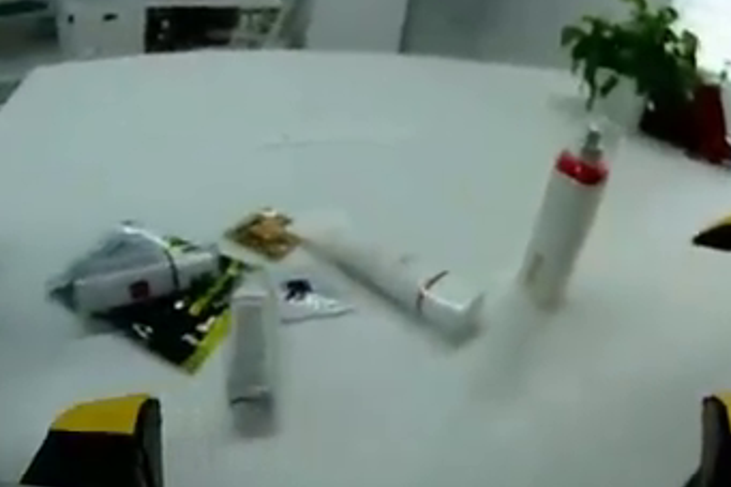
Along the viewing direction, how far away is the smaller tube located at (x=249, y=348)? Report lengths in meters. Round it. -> about 0.25 meters
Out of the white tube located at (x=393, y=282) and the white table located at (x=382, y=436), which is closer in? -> the white table
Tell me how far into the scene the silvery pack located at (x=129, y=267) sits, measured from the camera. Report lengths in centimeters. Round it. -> about 27 centimeters
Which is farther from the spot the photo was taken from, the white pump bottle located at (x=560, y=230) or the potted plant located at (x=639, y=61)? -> the potted plant
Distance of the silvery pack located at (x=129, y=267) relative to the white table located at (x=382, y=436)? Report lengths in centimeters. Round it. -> about 21 centimeters
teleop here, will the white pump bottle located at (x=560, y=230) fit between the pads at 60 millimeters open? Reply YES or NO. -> YES
